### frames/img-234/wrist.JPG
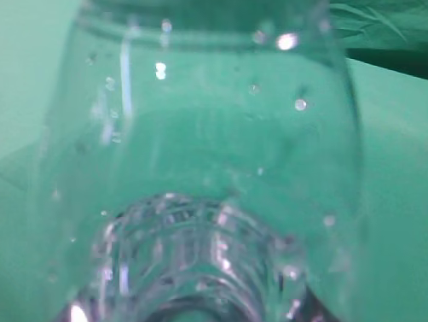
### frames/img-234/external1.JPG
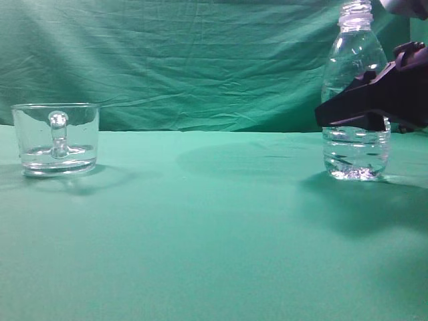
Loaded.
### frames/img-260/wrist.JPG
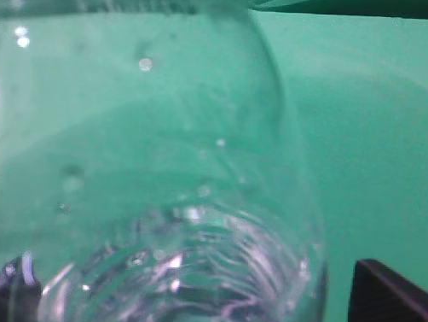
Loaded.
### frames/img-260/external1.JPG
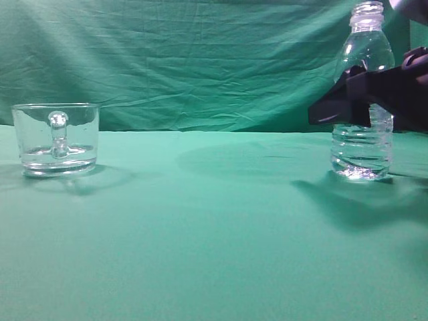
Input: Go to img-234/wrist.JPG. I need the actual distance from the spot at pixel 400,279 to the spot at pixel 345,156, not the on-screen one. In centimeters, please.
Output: Approximately 10.5 cm.
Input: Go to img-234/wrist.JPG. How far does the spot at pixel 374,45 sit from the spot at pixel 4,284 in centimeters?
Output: My estimate is 42.5 cm.
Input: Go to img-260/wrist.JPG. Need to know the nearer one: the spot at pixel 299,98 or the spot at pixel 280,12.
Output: Going with the spot at pixel 299,98.
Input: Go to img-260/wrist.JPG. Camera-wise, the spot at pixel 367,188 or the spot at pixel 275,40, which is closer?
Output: The spot at pixel 367,188 is in front.
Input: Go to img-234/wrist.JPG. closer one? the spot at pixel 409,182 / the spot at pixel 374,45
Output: The spot at pixel 409,182.
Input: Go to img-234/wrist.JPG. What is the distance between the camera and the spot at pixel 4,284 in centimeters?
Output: Roughly 19.5 cm.
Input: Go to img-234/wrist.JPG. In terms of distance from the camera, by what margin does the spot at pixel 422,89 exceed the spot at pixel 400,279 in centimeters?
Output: Estimated 18.7 cm.
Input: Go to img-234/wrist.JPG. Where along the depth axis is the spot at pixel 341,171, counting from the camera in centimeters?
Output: Approximately 28.7 cm.
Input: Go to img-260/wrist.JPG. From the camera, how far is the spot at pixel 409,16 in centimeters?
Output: I'd estimate 43.0 cm.
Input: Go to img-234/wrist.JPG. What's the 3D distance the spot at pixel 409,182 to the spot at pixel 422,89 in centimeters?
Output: It's about 16.1 cm.
